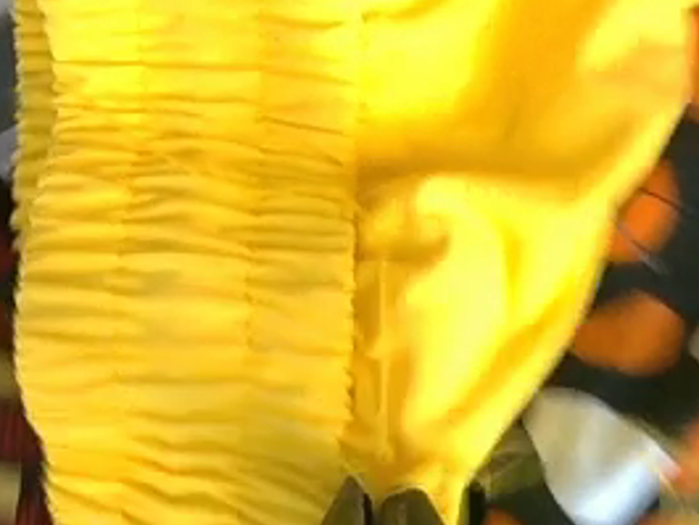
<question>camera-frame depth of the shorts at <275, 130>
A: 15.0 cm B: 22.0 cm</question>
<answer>A</answer>
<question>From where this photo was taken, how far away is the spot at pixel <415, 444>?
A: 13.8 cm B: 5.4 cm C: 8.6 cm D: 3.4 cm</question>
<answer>A</answer>
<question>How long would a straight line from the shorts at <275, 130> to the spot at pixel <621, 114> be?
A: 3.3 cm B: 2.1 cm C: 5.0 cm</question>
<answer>C</answer>
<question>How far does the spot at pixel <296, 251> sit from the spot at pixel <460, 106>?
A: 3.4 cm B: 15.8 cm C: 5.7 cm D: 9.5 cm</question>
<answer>A</answer>
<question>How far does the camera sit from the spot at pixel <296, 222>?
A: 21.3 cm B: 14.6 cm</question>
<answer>B</answer>
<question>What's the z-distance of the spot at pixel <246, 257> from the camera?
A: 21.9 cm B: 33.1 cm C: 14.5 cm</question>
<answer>C</answer>
